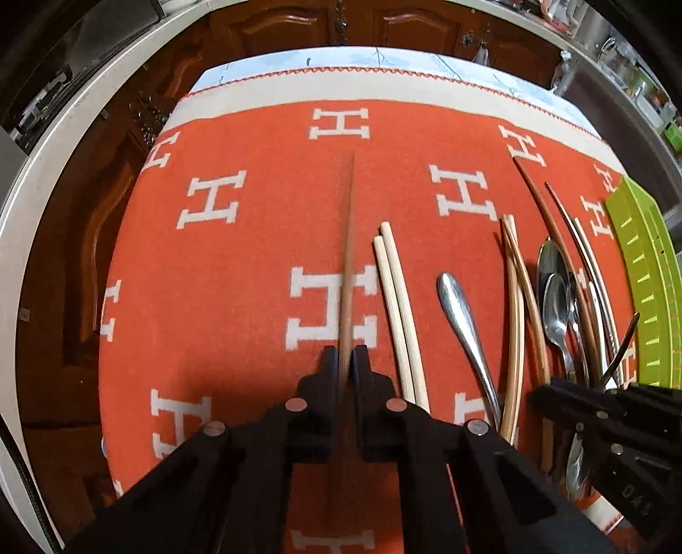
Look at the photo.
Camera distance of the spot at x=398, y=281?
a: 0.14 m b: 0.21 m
a
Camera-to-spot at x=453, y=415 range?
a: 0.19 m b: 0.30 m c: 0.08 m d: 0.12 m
d
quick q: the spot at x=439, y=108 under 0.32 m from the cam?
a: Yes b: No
a
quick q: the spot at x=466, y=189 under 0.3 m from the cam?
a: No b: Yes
b
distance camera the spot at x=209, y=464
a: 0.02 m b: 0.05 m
b
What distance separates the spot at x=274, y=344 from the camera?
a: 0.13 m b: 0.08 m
a
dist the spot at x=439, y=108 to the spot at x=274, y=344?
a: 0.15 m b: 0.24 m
b
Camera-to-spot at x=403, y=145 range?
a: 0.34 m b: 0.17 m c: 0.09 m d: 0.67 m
b
